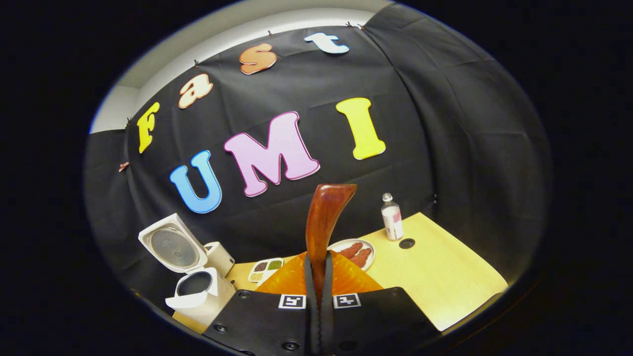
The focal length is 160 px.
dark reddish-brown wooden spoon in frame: 1.
